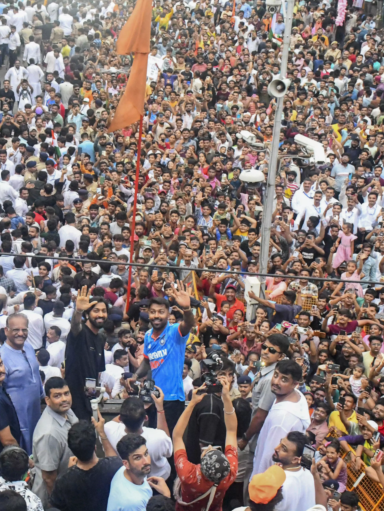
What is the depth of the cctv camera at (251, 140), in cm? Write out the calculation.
Edges: (240, 131), (263, 150)
Real span ~ 35.9 cm
Span in pixels = sqrt((263 - 240)**2 + (150 - 131)**2) = 30 px
Focal length ~ 850 px
Distance from the camera = focal length * real span / span in pixels = 850 * 35.9 / 30 = 1017.2 cm
